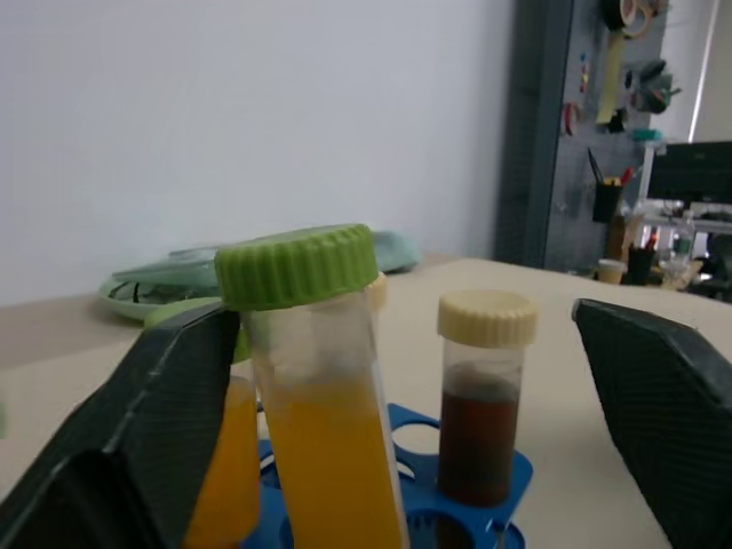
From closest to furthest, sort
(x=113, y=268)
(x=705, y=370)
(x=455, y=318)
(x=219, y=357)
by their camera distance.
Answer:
1. (x=705, y=370)
2. (x=219, y=357)
3. (x=455, y=318)
4. (x=113, y=268)

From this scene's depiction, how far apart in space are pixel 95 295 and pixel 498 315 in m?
0.568

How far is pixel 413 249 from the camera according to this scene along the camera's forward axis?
0.755 m

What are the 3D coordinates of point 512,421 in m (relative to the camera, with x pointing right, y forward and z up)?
(0.052, 0.162, -0.051)

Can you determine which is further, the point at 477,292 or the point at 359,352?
the point at 477,292

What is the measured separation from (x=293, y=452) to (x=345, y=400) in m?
0.019

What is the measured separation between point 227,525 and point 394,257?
0.615 meters

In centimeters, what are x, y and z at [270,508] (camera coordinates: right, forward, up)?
(-3.4, 15.5, -7.9)

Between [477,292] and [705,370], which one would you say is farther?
[477,292]

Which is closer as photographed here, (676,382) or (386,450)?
(676,382)

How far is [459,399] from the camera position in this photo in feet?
0.525

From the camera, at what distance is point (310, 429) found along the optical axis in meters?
0.095

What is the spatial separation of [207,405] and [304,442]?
2.6 cm

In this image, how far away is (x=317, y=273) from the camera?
0.081 metres

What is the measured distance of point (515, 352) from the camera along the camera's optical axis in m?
0.153

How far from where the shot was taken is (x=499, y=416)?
0.517 ft

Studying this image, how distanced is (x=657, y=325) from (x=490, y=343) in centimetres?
7.6

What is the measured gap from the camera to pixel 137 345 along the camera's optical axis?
0.237 ft

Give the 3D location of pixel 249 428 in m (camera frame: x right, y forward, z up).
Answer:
(-0.036, 0.137, -0.046)

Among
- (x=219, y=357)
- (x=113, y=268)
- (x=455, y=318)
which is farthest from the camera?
(x=113, y=268)

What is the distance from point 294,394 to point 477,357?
8.0 centimetres

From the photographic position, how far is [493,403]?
0.156m

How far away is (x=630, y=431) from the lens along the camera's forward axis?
79 mm
